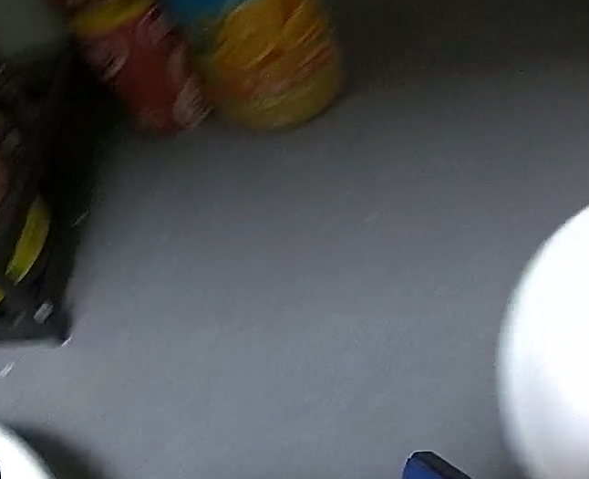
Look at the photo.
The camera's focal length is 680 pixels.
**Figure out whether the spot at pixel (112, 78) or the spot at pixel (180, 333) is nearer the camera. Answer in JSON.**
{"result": "spot at pixel (180, 333)"}

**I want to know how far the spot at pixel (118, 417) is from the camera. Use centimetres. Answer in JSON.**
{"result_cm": 30.0}

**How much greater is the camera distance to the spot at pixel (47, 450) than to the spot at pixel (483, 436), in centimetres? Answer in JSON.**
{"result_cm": 4.9}

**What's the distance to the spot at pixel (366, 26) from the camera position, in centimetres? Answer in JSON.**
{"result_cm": 40.7}

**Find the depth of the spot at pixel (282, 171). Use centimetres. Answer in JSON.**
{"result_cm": 36.4}

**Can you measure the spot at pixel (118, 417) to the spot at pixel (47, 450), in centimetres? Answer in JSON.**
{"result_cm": 4.1}

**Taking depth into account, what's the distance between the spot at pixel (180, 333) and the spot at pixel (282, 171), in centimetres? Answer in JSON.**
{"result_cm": 10.4}

